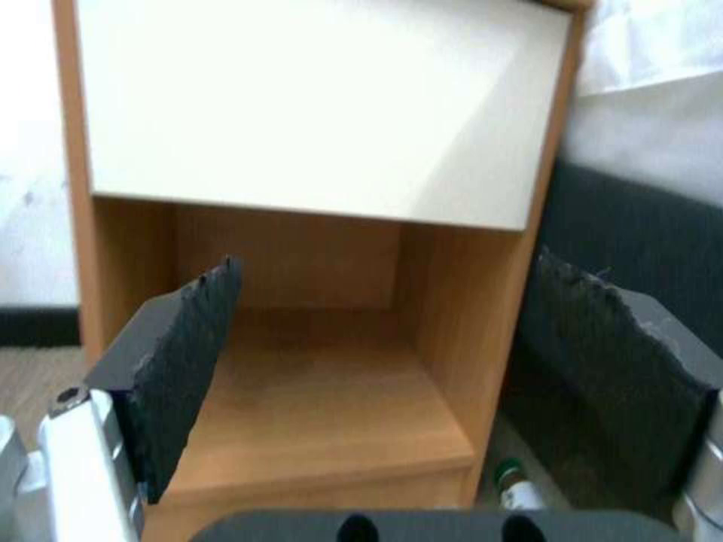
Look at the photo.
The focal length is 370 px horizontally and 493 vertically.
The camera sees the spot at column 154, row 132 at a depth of 26.4 cm.
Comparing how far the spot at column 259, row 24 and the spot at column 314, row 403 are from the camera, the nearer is the spot at column 259, row 24.
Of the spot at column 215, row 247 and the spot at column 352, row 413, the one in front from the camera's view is the spot at column 352, row 413.
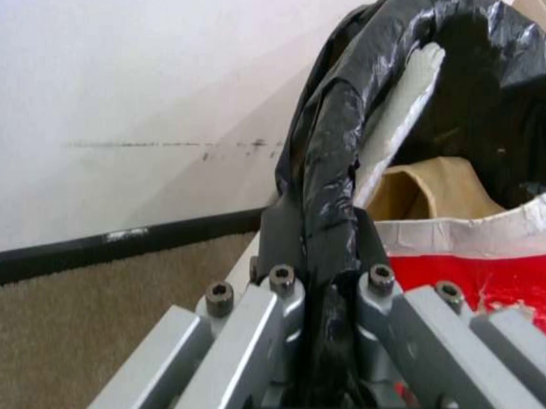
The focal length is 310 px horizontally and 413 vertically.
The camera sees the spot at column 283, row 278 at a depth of 9.1 cm.
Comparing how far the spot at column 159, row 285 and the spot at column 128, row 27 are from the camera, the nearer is the spot at column 128, row 27.
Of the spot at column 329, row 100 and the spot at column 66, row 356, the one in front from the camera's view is the spot at column 329, row 100.
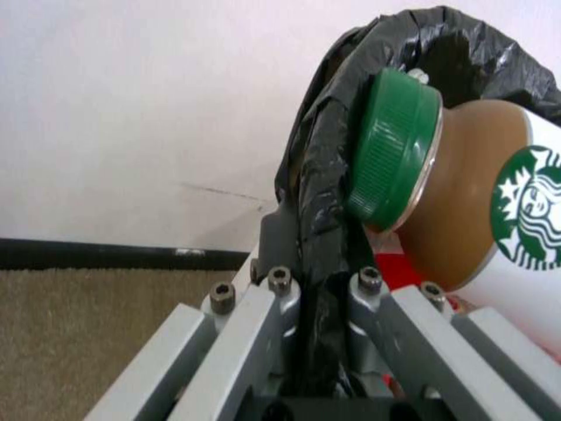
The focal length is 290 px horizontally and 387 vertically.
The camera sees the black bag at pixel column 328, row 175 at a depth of 11.3 cm.
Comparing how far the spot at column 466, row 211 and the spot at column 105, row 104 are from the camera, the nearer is the spot at column 466, row 211.
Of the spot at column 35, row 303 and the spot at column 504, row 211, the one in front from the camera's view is the spot at column 504, row 211.
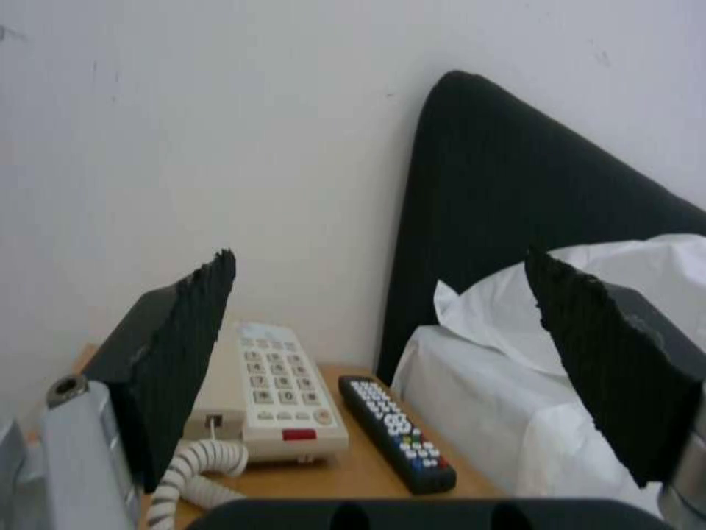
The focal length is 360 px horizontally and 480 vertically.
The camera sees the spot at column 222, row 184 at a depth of 50.4 cm.
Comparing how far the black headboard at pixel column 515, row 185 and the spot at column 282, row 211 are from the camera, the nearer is the spot at column 282, row 211.
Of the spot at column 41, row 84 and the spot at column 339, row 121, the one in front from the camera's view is the spot at column 41, row 84.
